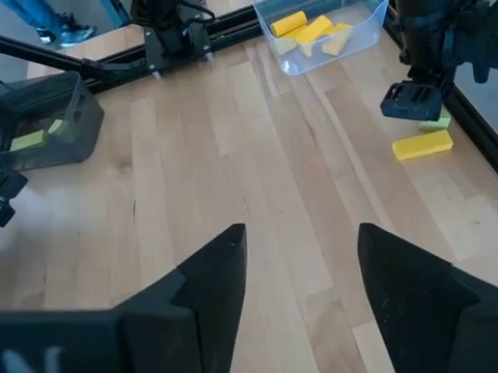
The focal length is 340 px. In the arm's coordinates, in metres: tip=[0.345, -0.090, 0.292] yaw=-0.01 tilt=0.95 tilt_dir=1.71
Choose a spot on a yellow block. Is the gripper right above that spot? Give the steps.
Yellow block: at (427, 144)
Where the gripper would land: (335, 351)
Error right in the image ≈ 0.148 m
Error up in the image ≈ 0.246 m
Image right, in the arm's axes = (cos(yaw), sin(yaw)) = (cos(-0.01), sin(-0.01)) = (1.000, -0.010)
Image up, in the arm's axes = (-sin(yaw), cos(yaw)) = (0.010, 1.000)
Move = error right × image right + error up × image up = 0.148 × (1.000, -0.010) + 0.246 × (0.010, 1.000) = (0.150, 0.245) m
Goal = tip + move = (0.345, -0.090) + (0.150, 0.245) = (0.495, 0.155) m
Length of the move = √(0.150² + 0.245²) = 0.287 m
Lined up (within 0.02 m)? 0.287 ≥ 0.02, so no
